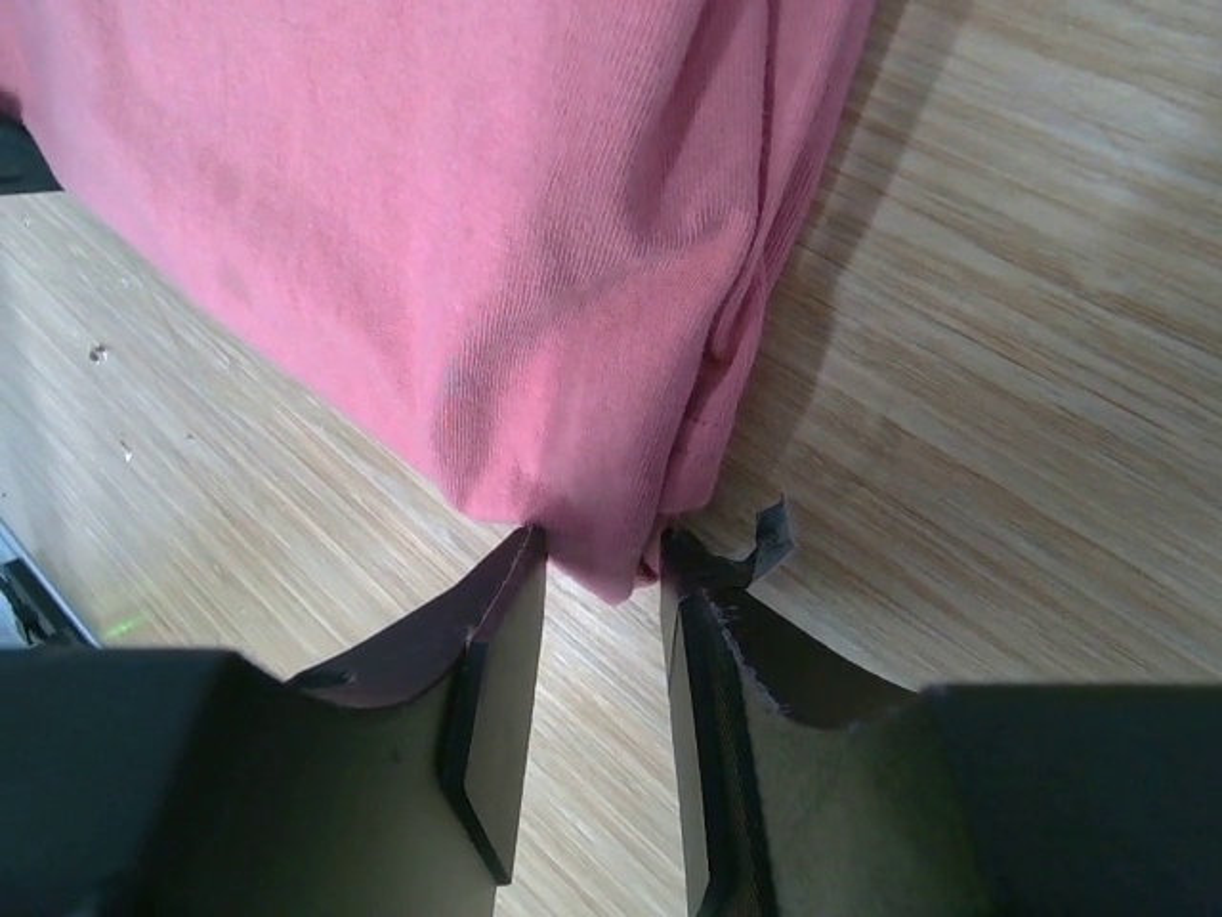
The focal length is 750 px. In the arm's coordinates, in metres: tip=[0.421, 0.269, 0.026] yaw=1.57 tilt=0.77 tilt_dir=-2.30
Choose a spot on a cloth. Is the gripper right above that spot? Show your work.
Cloth: pixel (503, 224)
Where the gripper would land: (599, 547)
Gap right in the image ≈ -0.004 m
Gap up in the image ≈ 0.063 m
Image right, in the arm's axes = (cos(yaw), sin(yaw)) = (cos(1.57), sin(1.57)) = (0.001, 1.000)
Image up, in the arm's axes = (-sin(yaw), cos(yaw)) = (-1.000, 0.001)
Move = gap right · image right + gap up · image up = -0.004 · (0.001, 1.000) + 0.063 · (-1.000, 0.001) = (-0.063, -0.004) m
Target = tip + move = (0.421, 0.269) + (-0.063, -0.004) = (0.358, 0.265) m
Distance to move = √((-0.063)² + (-0.004)²) = 0.063 m
Lined up (within 0.02 m)? 0.063 ≥ 0.02, so no
